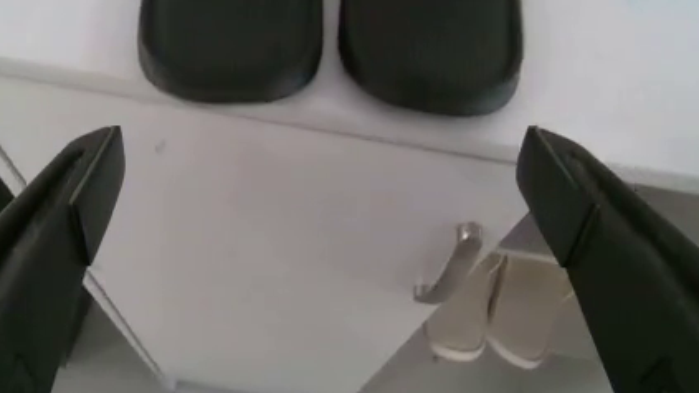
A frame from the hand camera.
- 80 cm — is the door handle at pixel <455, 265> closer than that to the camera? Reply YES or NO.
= YES
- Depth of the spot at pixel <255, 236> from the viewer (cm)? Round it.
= 36
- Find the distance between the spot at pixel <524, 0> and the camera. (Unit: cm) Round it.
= 29
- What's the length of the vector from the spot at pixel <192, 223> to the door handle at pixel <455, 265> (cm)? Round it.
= 17
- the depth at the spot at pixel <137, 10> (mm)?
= 252
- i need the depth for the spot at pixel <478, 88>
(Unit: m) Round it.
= 0.24
